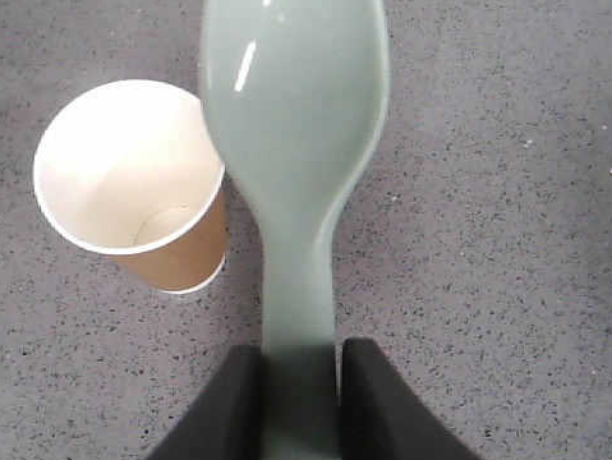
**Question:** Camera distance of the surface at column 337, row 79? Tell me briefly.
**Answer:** The range from the camera to the surface at column 337, row 79 is 13.1 cm.

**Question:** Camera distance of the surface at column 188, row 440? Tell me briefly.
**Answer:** The range from the camera to the surface at column 188, row 440 is 8.2 cm.

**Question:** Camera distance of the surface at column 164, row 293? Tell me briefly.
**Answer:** The range from the camera to the surface at column 164, row 293 is 40.4 cm.

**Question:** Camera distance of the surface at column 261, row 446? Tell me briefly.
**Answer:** The range from the camera to the surface at column 261, row 446 is 10.9 cm.

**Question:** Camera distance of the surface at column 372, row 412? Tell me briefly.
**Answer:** The range from the camera to the surface at column 372, row 412 is 9.0 cm.

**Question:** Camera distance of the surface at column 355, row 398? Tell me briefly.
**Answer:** The range from the camera to the surface at column 355, row 398 is 9.7 cm.

